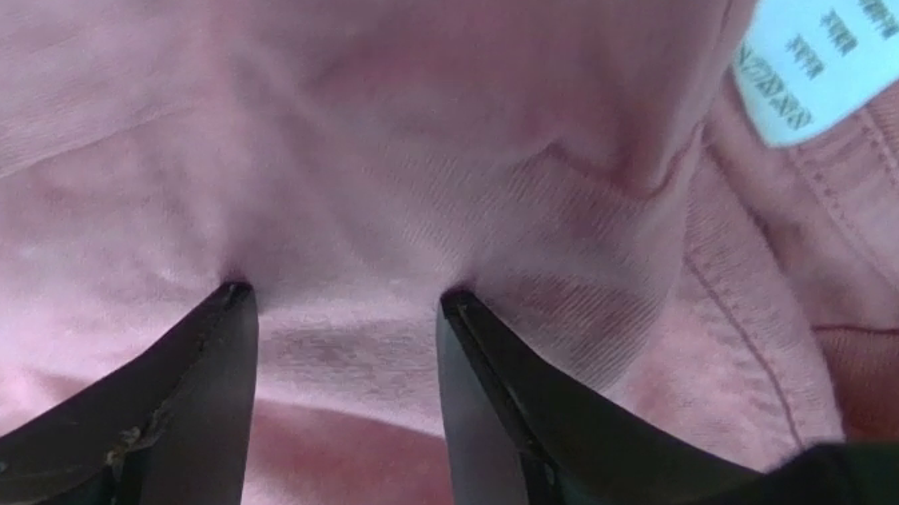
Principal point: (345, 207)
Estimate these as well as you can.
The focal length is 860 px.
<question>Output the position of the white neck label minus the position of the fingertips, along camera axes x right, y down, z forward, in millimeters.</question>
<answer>(61, -40, -51)</answer>
